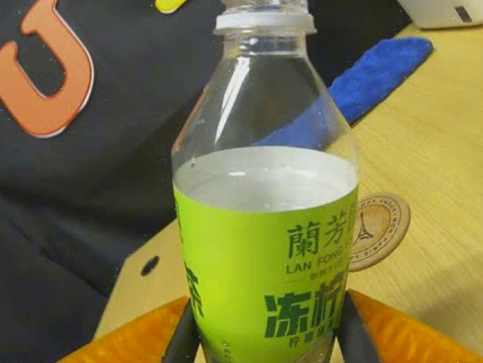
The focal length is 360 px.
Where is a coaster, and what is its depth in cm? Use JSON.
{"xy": [381, 230], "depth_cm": 28.1}
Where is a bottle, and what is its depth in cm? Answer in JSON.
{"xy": [266, 148], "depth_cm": 9.6}
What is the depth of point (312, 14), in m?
0.56
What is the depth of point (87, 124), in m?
0.64
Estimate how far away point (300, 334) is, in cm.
10.6
